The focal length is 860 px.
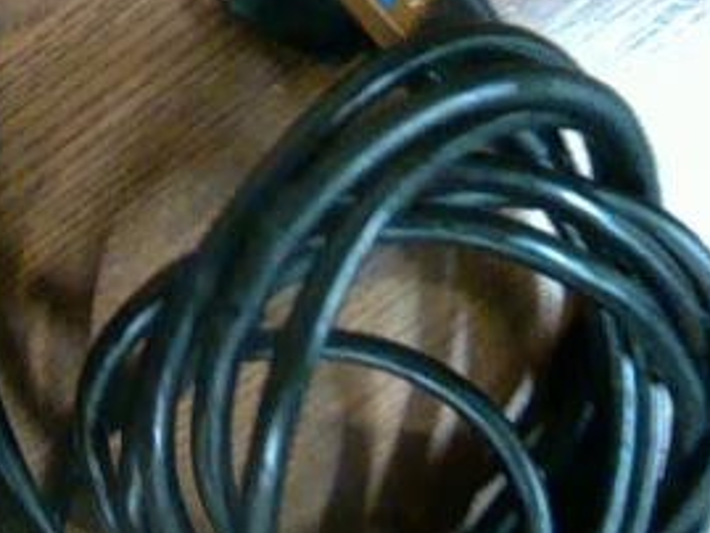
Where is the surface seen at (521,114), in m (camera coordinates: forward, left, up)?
(0.123, -0.022, 0.020)

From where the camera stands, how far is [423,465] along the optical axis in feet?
0.559

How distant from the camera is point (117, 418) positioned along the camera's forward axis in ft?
0.432

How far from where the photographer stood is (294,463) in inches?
6.30

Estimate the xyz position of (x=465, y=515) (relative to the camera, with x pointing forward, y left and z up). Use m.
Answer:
(0.176, -0.021, -0.050)

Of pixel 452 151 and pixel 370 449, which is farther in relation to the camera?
pixel 370 449

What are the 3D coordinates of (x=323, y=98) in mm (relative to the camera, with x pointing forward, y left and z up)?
(118, 5, 23)

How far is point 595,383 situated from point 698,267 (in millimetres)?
29

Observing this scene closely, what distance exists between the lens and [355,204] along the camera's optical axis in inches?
4.48

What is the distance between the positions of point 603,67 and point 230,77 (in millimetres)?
70

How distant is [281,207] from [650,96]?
0.092m

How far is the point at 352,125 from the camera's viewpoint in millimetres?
115

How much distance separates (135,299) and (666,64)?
0.359 feet

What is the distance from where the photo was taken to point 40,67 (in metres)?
0.131

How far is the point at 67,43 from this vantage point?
13.2 cm

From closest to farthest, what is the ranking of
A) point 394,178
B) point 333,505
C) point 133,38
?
1. point 394,178
2. point 133,38
3. point 333,505

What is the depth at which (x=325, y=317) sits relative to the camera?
4.43 inches

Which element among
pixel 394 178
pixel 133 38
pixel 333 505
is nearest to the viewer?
pixel 394 178

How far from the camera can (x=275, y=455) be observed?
11.4cm

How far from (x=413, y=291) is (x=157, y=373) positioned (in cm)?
6.1

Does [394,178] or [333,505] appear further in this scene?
[333,505]
